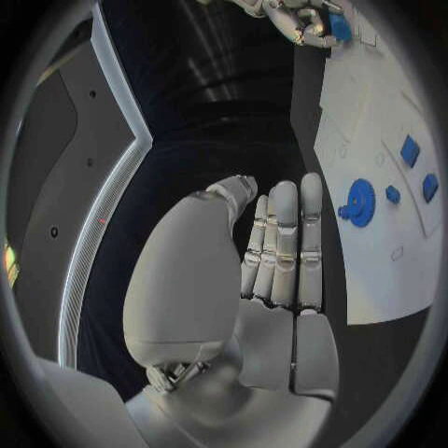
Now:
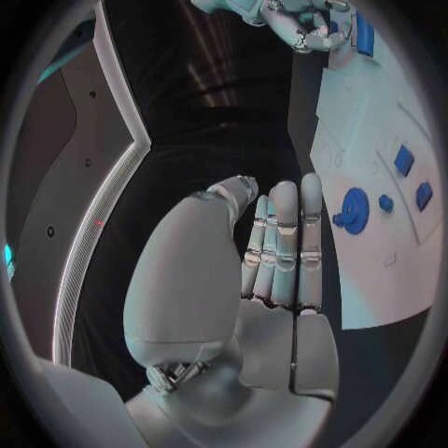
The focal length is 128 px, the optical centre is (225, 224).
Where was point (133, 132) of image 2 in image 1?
[134, 129]
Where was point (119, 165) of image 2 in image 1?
[120, 164]
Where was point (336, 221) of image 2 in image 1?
[341, 213]
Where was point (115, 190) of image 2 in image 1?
[117, 189]
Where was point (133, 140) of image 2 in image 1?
[134, 138]
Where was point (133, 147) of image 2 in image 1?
[134, 144]
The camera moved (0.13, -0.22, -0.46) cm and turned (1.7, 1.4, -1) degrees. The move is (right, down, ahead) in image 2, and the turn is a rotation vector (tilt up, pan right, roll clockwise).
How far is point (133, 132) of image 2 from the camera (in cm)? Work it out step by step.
In image 1: (134, 129)
Lens distortion: too large to triangulate
Depth ~ 110.8 cm
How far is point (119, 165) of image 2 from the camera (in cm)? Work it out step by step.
In image 1: (120, 164)
Lens distortion: too large to triangulate
Depth ~ 105.3 cm
